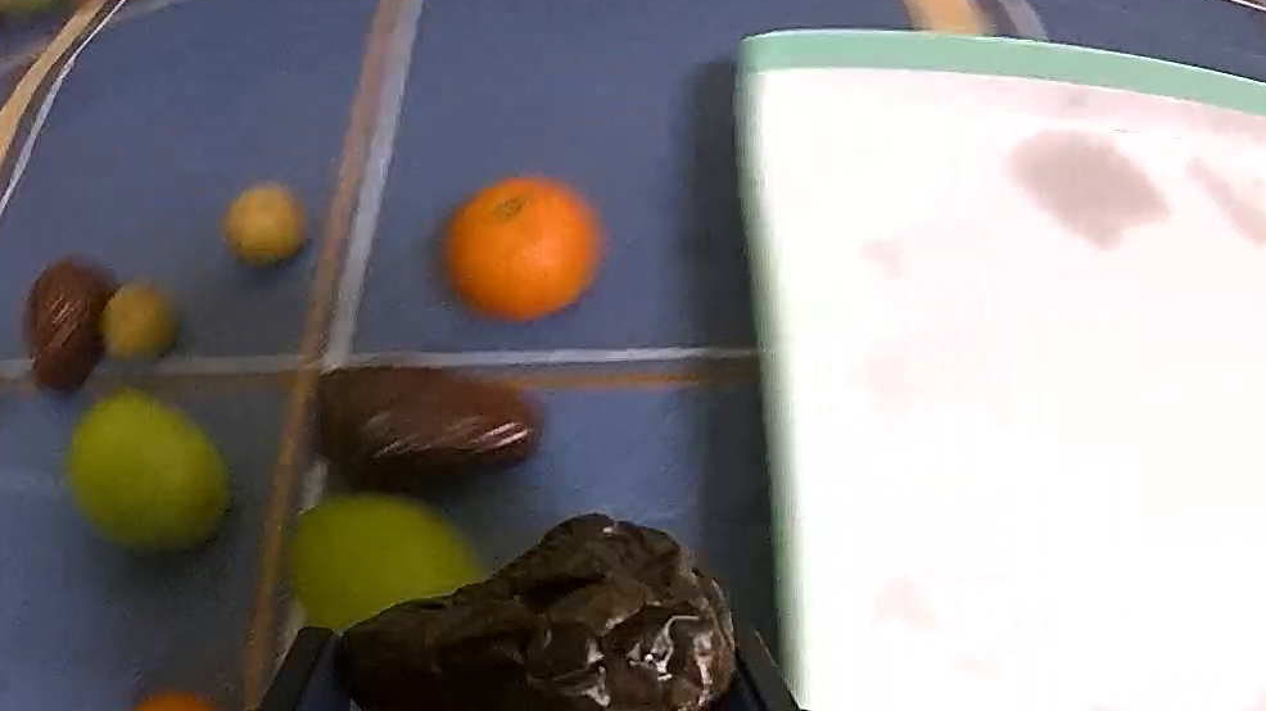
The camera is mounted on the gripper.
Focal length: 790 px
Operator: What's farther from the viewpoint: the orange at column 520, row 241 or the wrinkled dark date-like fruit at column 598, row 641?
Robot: The orange
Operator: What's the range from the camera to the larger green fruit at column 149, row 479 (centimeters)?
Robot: 17.9 centimetres
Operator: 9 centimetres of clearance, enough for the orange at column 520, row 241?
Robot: Yep
